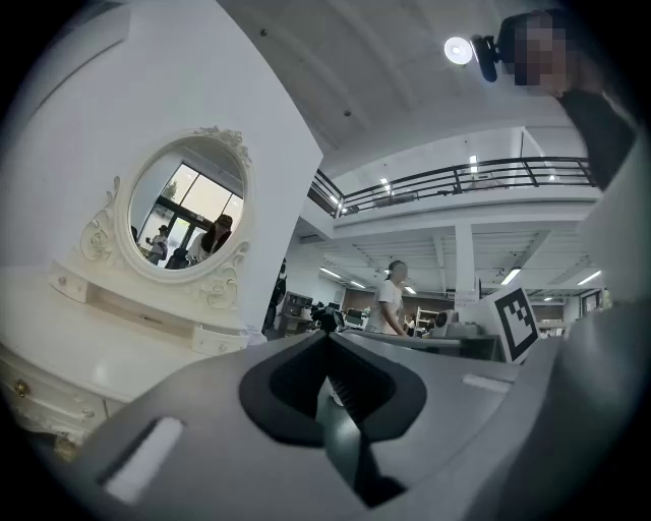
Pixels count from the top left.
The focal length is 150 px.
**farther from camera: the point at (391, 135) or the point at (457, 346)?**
point at (391, 135)

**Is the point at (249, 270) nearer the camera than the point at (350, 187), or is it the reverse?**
point at (249, 270)

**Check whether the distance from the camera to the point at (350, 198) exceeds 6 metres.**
nope

